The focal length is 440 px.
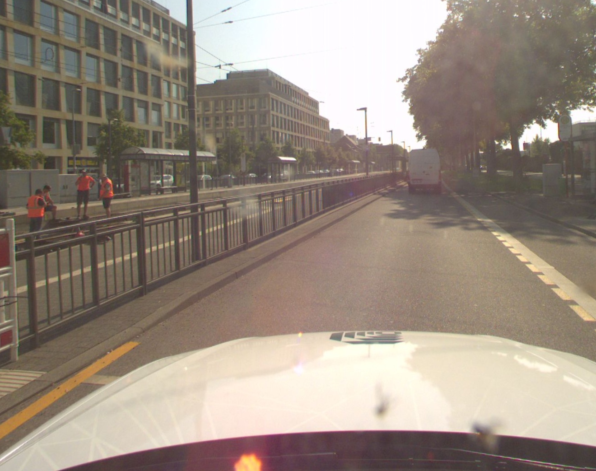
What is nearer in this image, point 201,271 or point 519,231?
point 201,271

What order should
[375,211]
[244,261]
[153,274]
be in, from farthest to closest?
1. [375,211]
2. [244,261]
3. [153,274]

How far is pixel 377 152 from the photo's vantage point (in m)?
39.7

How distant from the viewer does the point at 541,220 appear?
38.7ft

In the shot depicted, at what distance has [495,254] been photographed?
7348 millimetres

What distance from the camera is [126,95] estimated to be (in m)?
54.3

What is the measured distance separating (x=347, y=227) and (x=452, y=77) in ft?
60.4

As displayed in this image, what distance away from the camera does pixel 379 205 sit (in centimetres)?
1732

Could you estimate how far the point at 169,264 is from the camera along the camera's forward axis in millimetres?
6238

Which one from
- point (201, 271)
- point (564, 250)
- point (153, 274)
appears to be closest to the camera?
point (153, 274)

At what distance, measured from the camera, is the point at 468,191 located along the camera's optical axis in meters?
25.7

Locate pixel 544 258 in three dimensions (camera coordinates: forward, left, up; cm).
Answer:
(700, -418, -40)

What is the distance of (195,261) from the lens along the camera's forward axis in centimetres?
671

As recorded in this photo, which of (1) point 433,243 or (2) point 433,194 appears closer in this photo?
(1) point 433,243

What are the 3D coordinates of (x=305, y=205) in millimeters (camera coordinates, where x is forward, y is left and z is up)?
(11663, -283, 785)

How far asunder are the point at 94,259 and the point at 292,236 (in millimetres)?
4936

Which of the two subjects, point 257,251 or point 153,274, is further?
point 257,251

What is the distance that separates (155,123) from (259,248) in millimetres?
57646

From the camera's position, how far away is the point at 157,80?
2375 inches

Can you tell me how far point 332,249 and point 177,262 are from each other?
3.02 m

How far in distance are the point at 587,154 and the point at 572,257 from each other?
12.3 m

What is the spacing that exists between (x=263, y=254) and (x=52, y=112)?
45.6 m

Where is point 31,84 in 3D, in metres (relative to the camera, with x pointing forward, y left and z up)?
(43.05, 24.35, 14.09)
